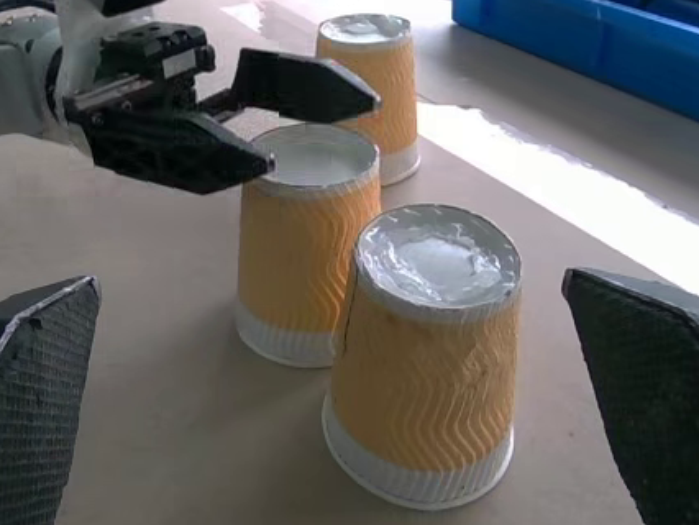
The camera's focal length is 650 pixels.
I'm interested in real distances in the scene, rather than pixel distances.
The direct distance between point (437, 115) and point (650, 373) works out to 15.8 in.
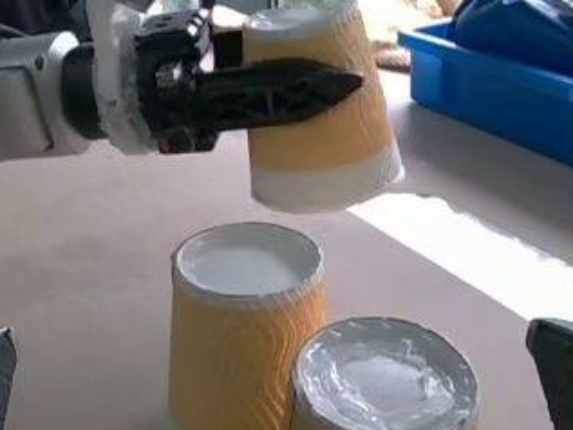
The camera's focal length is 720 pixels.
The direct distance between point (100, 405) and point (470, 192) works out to 11.4 in.
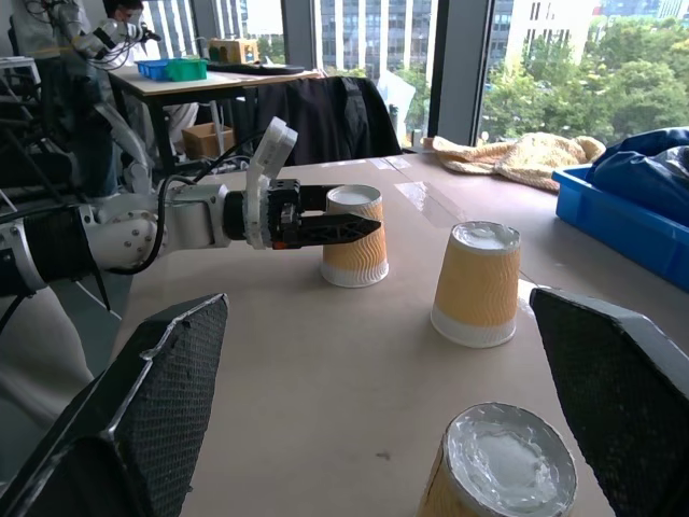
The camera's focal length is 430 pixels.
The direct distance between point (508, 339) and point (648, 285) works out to 7.1 in.
